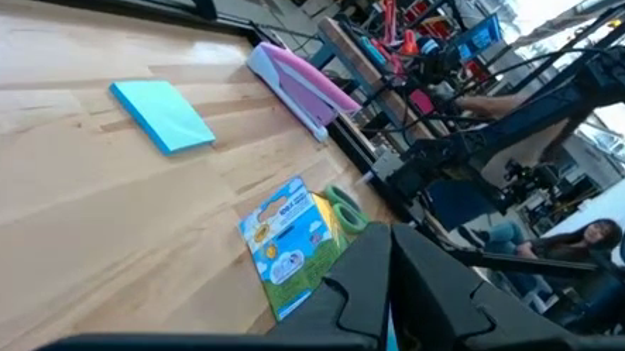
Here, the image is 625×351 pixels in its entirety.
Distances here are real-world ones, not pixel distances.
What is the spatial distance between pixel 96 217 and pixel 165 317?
3.08 inches

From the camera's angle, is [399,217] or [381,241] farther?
[399,217]

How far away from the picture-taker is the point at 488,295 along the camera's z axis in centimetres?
6.8

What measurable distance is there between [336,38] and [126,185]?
1.571m

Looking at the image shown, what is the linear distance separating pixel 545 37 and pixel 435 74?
2705 millimetres

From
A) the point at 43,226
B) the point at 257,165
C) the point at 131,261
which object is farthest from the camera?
the point at 257,165

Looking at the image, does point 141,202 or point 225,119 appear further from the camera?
point 225,119

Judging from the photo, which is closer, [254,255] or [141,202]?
[141,202]

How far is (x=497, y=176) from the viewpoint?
2.345 feet

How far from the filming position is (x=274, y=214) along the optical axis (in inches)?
15.56

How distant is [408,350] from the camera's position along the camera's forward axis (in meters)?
0.085

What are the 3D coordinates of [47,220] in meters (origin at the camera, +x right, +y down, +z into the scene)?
(-0.152, 0.026, 0.278)

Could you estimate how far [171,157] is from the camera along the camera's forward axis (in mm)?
408

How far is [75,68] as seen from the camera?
0.390 m

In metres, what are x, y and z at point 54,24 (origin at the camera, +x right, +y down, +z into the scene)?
(-0.219, -0.129, 0.407)

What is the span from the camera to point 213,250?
1.203 feet

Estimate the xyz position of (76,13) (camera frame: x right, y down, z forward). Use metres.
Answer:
(-0.220, -0.153, 0.445)

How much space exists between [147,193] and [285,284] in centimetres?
12.7

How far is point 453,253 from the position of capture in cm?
77.9

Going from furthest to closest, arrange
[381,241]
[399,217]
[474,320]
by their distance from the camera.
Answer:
[399,217] → [381,241] → [474,320]

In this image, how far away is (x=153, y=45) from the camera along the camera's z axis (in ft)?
1.702

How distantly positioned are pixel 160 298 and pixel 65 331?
6.3 cm

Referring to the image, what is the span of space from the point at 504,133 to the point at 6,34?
23.30 inches
